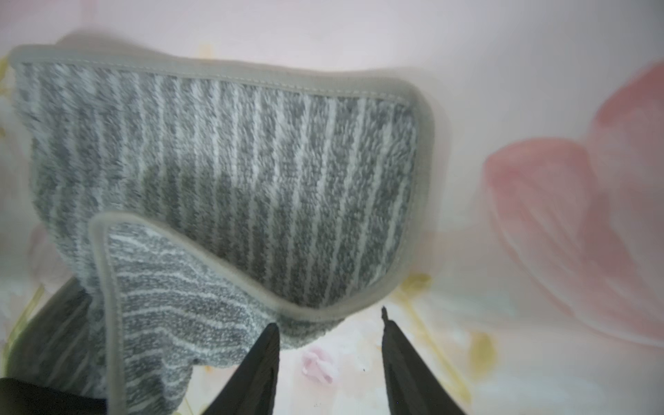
Input: Locate the dishcloth and estimate the distance from the camera (centimetres).
Output: 233,161, 12.5 cm
Input: the depth at the point at 114,87 in centimetres?
Output: Roughly 14.3 cm from the viewpoint.
Input: Estimate the camera's range to the point at 145,46. Use centimetres.
Output: Roughly 13.6 cm.
